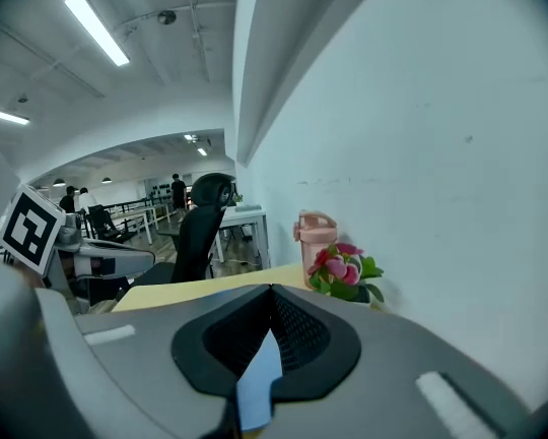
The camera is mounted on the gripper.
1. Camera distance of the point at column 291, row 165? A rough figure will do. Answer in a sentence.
The estimated depth of the point at column 291, row 165 from the camera is 60 cm.
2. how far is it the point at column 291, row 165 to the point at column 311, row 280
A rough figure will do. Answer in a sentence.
The direct distance between the point at column 291, row 165 and the point at column 311, row 280 works out to 49 cm.
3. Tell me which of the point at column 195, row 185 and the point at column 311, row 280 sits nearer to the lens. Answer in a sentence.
From the camera's viewpoint, the closer of the point at column 195, row 185 and the point at column 311, row 280 is the point at column 311, row 280.
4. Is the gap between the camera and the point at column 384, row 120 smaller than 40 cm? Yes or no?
Yes.
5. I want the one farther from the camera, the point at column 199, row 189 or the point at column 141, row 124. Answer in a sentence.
Measured from the camera, the farther of the point at column 199, row 189 and the point at column 141, row 124 is the point at column 141, row 124.
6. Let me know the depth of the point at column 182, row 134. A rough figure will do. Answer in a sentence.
In camera coordinates, the point at column 182, row 134 has a depth of 230 cm.
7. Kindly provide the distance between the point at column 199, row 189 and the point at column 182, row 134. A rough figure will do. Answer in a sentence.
The distance from the point at column 199, row 189 to the point at column 182, row 134 is 260 cm.
